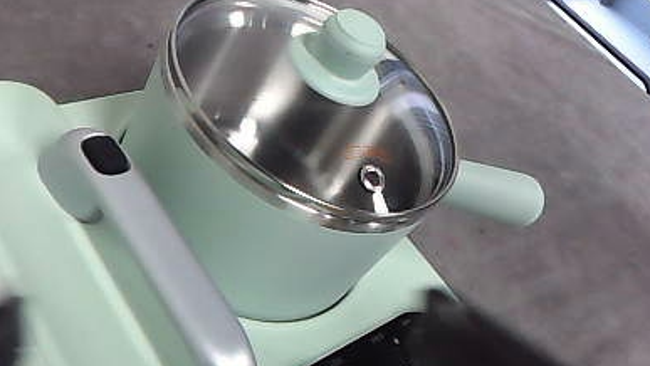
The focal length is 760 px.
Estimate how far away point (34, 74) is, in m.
0.514
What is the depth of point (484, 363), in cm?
9.4
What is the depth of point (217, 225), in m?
0.345
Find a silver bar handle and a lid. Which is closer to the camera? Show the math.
Silver bar handle: at (86, 170), depth ≈ 31.6 cm
Lid: at (296, 94), depth ≈ 35.7 cm
Depths: 31.6 < 35.7
Closer: silver bar handle
